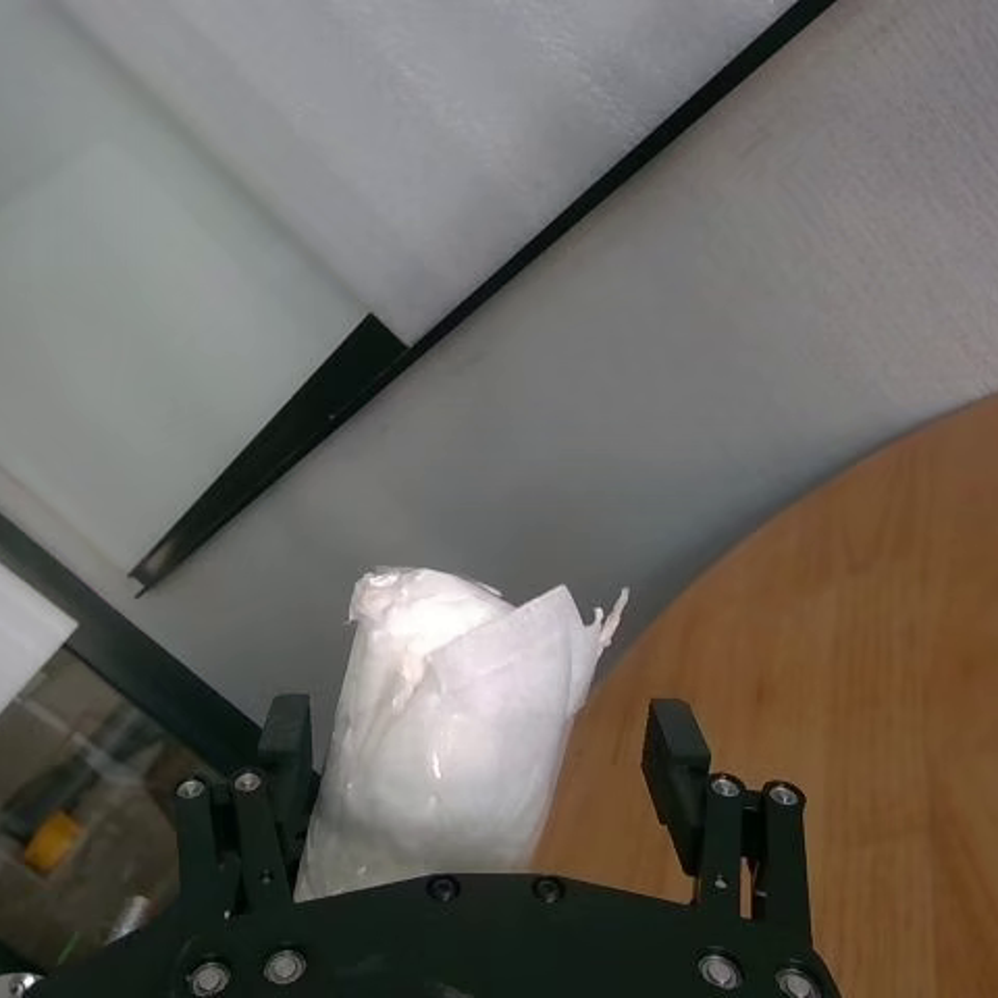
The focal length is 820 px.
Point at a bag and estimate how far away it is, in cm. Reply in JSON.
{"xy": [445, 730], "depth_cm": 14.0}
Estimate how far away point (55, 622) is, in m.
2.12
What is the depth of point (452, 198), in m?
0.56
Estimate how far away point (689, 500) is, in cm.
68.7
